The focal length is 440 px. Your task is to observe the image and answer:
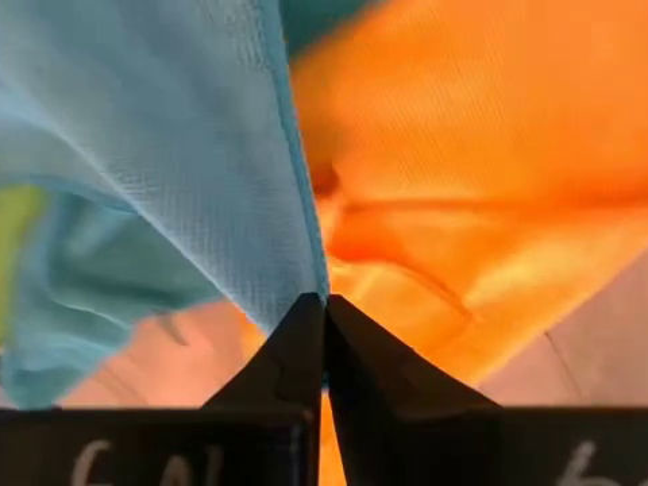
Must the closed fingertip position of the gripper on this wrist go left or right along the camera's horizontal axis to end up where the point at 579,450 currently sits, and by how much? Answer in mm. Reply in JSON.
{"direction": "right", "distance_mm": 20}

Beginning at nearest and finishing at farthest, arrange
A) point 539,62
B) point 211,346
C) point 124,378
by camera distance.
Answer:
point 539,62, point 211,346, point 124,378

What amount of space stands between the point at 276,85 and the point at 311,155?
0.058 meters

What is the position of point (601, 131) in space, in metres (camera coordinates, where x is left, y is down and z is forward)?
(-0.106, -0.043, 0.177)

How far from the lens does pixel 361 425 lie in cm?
7.6

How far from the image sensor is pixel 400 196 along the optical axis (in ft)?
0.661

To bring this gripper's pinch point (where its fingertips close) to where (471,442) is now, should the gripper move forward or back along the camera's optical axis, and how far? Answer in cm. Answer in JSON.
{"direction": "back", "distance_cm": 6.6}

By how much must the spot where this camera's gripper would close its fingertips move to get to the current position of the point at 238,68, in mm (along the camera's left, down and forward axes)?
(28, -73, 26)

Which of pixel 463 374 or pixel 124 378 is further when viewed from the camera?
pixel 124 378

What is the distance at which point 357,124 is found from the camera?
0.605 ft

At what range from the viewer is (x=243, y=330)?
0.880 feet

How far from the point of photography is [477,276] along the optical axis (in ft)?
0.711

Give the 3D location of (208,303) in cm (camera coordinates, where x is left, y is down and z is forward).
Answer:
(6.8, 3.5, 25.3)

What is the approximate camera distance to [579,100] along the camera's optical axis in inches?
6.79

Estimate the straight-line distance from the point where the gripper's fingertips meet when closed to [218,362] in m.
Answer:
0.210

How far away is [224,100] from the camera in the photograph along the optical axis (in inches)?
5.51

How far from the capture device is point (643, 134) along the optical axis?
0.574 feet

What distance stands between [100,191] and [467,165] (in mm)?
170

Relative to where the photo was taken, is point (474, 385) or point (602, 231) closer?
point (602, 231)

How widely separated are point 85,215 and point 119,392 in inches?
7.29

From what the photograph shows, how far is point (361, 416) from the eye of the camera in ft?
0.250

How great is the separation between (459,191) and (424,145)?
0.087ft

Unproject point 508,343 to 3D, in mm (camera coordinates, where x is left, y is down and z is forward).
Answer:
(-94, 52, 235)

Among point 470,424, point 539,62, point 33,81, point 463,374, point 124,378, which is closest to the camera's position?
point 470,424

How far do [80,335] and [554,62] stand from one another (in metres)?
0.280

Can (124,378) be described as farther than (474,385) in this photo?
Yes

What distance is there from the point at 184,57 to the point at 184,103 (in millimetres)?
14
